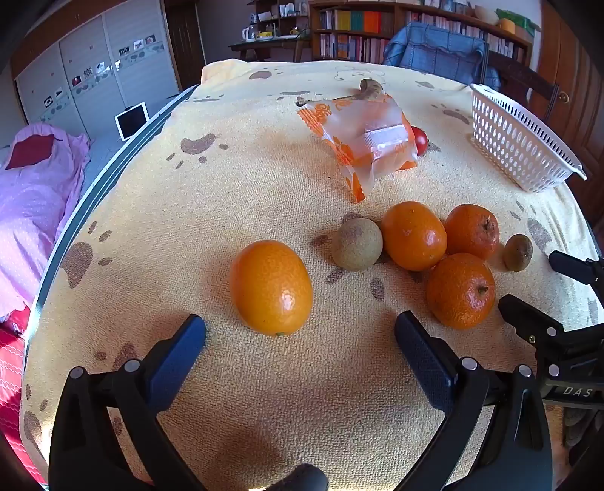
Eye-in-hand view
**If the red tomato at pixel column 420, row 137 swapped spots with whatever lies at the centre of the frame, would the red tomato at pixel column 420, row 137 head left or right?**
Left

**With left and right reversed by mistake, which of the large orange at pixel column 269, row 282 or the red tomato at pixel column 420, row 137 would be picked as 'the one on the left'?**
The red tomato

